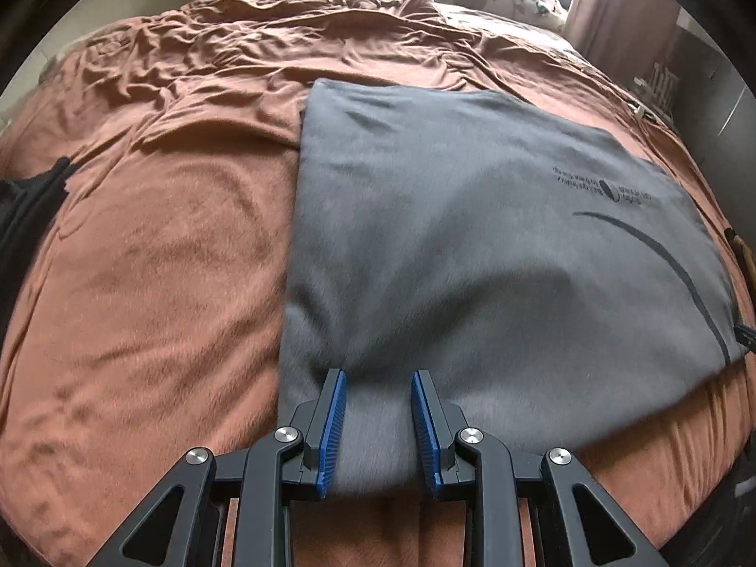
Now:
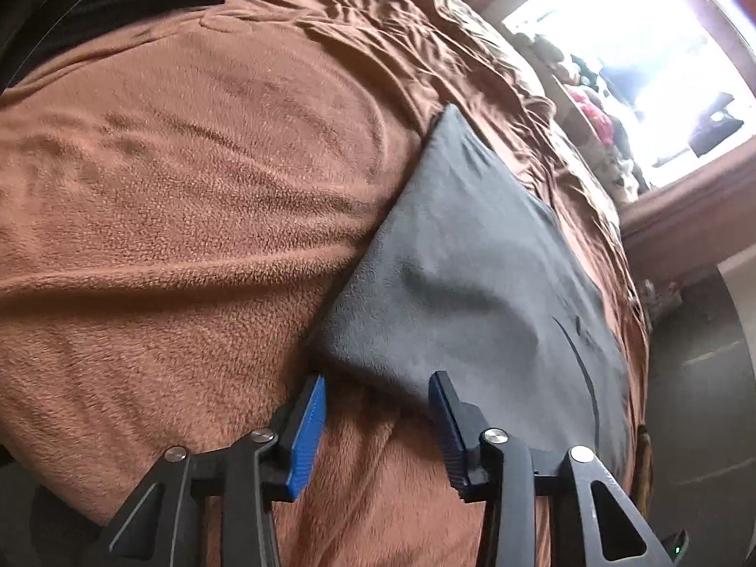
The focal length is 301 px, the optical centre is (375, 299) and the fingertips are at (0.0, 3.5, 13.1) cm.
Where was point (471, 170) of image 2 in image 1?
[375, 132]
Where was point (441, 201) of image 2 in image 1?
[340, 226]
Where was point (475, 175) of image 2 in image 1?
[383, 133]
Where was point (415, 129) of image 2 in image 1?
[286, 147]
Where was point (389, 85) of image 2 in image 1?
[237, 129]
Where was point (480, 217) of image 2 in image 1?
[409, 188]
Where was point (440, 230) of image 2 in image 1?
[356, 271]
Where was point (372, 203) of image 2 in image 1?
[274, 293]
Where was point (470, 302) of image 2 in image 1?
[442, 324]
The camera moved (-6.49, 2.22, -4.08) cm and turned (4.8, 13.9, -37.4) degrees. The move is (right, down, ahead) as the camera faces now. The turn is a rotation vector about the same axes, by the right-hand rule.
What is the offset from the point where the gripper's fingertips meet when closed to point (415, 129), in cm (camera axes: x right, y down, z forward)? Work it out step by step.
Same point in image 1: (286, 147)
Lens distortion: noticeable, but triangulation still works here
With the camera's turn undone = (286, 147) rotated by (-4.8, -13.9, 37.4) degrees = (321, 122)
Shift in x = 321 - 415 = -94 px
Pixels from centre = 321 - 375 = -54 px
Depth = (focal length * move right - pixels from centre * move ahead) / shift = (301 * (-6.49) - (-54) * (-4.08)) / (-94) = (-1953.49 - 220.32) / (-94) = -2173.81 / (-94) = 23.1 cm
Right of the camera ~ 3.5 cm
Down from the camera ~ -14.8 cm
From the fingertips = (right, down, depth) - fingertips = (3.5, -14.8, 23.1) - (0.0, 3.5, 13.1) = (3.5, -18.3, 10.0) cm
Would closing now pinch that exact spot? no
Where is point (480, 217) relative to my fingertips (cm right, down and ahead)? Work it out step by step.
Same point in image 1: (409, 188)
Lens distortion: small
With the camera's turn undone = (409, 188) rotated by (-4.8, -13.9, 37.4) degrees = (391, 235)
Shift in x = 391 - 480 = -89 px
Pixels from centre = 391 - 375 = 16 px
Depth = (focal length * move right - pixels from centre * move ahead) / shift = (301 * (-6.49) - 16 * (-4.08)) / (-89) = (-1953.49 - (-65.28)) / (-89) = -1888.21 / (-89) = 21.2 cm
Right of the camera ~ 7.9 cm
Down from the camera ~ -6.2 cm
From the fingertips = (right, down, depth) - fingertips = (7.9, -6.2, 21.2) - (0.0, 3.5, 13.1) = (7.9, -9.7, 8.1) cm
Would closing now pinch that exact spot? no
